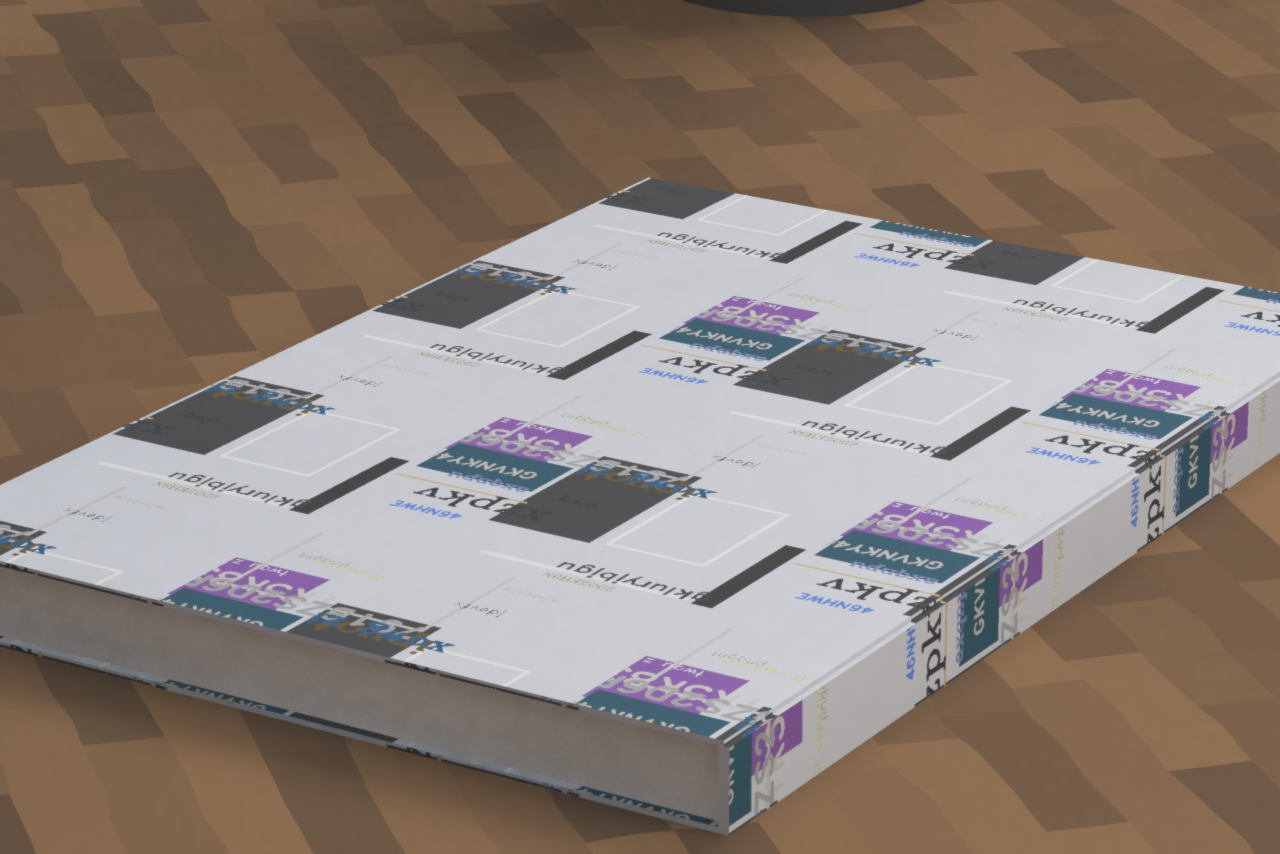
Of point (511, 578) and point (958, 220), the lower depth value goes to point (511, 578).
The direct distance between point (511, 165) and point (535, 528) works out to two hundred sixty-six millimetres.
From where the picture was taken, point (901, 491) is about eight hundred fifty millimetres away.
